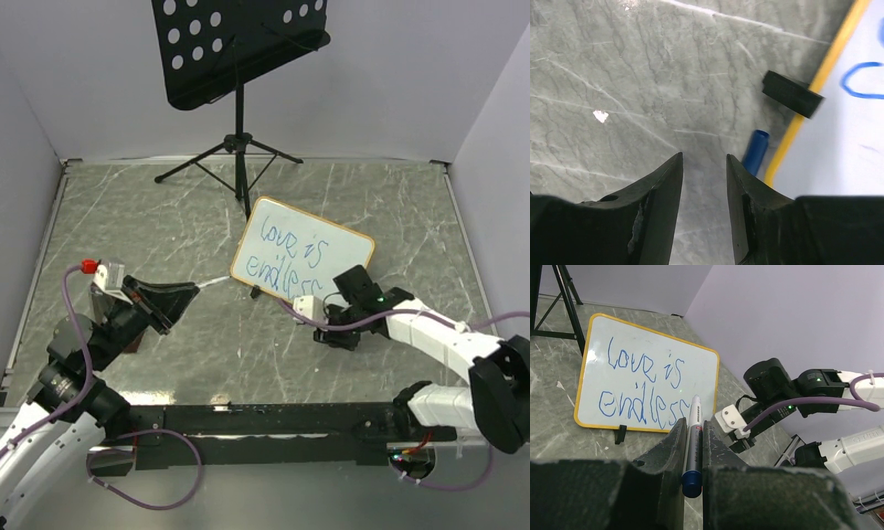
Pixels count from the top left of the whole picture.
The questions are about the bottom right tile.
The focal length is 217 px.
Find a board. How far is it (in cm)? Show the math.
Location: (696, 367)
Opposite edges: (581, 368), (716, 391)
Span in the image = √((716 - 581)² + (391 - 368)²) = 137 px
Physical span ≈ 30.1 cm
Depth = focal length × physical span / span in the image = 217 × 30.1 / 137 = 47.7 cm
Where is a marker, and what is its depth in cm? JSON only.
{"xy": [694, 436], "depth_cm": 12.8}
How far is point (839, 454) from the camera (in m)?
0.464
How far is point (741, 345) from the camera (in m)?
0.878
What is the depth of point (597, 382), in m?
0.391
